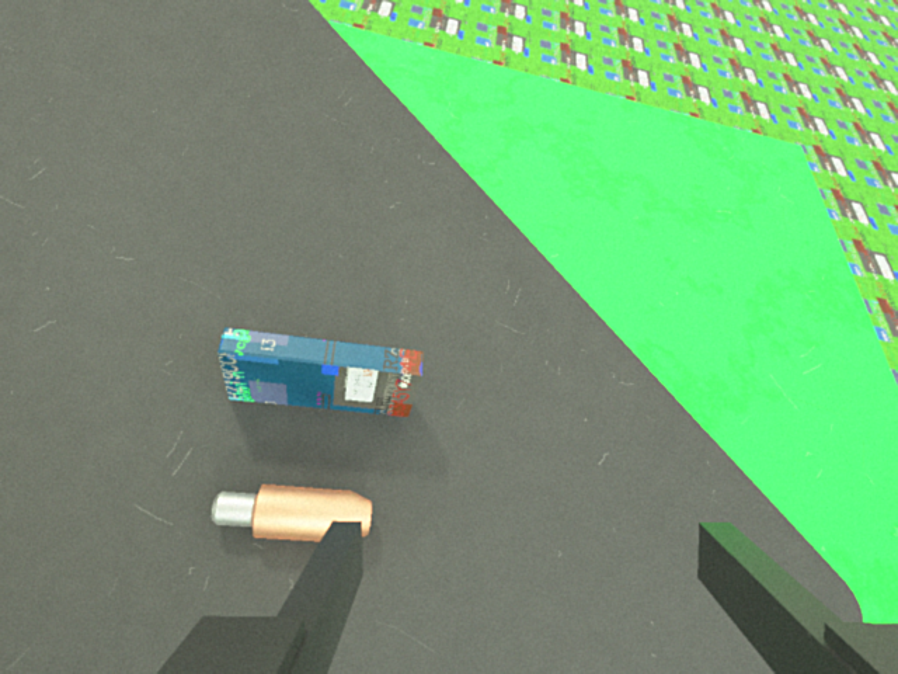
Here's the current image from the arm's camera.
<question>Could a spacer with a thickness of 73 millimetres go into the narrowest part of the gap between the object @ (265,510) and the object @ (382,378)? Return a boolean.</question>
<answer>False</answer>
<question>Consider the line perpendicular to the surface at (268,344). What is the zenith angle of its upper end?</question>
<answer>Roughly 0°</answer>
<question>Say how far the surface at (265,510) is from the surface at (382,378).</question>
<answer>Roughly 57 millimetres</answer>
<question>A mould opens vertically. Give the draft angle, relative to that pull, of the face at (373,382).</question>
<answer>Roughly 0°</answer>
